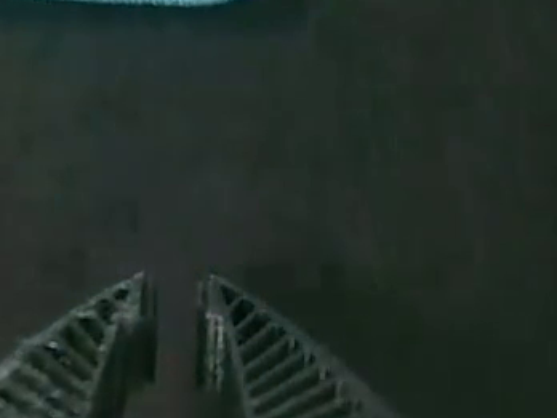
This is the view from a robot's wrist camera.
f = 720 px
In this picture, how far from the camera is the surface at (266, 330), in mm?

115 mm

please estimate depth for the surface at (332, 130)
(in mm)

176 mm

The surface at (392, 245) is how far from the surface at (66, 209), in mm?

76 mm

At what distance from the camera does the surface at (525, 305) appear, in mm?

169 mm

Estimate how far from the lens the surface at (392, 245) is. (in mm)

170 mm

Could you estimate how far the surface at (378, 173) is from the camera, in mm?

174 mm

